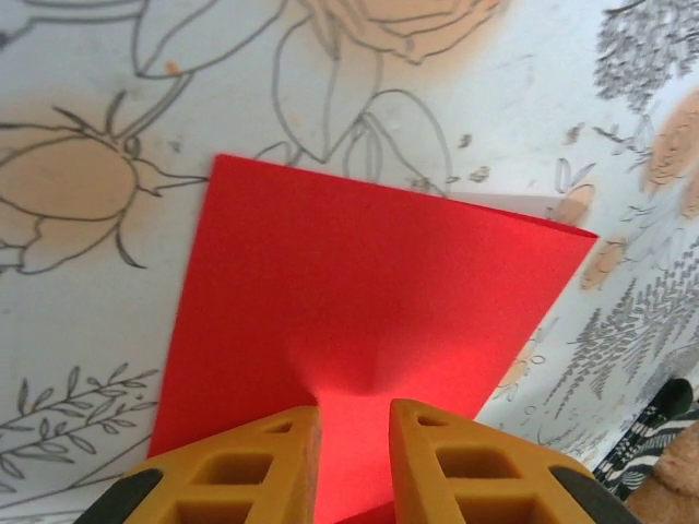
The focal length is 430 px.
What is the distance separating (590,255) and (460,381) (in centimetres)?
5.3

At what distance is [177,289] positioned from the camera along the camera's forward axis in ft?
0.196

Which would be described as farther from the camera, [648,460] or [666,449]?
[666,449]

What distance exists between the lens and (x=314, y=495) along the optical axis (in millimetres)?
81

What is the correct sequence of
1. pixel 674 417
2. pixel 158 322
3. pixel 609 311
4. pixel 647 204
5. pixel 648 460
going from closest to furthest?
pixel 158 322 → pixel 647 204 → pixel 609 311 → pixel 674 417 → pixel 648 460

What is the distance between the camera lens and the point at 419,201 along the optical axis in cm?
7.4

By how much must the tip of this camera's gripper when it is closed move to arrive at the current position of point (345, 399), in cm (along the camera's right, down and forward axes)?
(-0.2, -0.5, 0.0)

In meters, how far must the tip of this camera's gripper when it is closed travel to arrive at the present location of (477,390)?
0.049

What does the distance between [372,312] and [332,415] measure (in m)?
0.028

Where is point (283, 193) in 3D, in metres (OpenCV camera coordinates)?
(-0.009, -0.010, 0.060)

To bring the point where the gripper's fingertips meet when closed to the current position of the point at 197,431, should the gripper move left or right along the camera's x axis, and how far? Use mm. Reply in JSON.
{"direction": "left", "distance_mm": 28}

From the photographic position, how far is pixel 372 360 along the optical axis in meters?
0.091

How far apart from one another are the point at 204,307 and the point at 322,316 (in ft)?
0.070

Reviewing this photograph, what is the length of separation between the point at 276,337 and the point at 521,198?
5.9 centimetres

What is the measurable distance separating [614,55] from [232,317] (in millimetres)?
87

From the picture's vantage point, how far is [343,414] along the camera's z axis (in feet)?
0.316

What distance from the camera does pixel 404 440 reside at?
72 mm

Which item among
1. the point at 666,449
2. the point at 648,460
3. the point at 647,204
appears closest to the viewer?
the point at 647,204

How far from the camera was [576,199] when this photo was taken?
0.104m

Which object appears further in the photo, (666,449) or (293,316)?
(666,449)

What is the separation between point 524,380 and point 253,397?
10.7 cm

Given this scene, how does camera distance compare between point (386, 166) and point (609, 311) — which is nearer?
point (386, 166)

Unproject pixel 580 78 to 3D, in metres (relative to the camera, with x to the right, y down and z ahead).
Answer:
(0.045, -0.035, 0.081)

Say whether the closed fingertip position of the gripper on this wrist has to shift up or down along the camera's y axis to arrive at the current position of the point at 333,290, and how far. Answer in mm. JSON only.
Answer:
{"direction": "up", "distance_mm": 30}

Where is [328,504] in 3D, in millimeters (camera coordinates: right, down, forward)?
(-5, 66, 116)

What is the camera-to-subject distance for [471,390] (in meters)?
0.124

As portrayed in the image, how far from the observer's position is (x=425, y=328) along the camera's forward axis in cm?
9.4
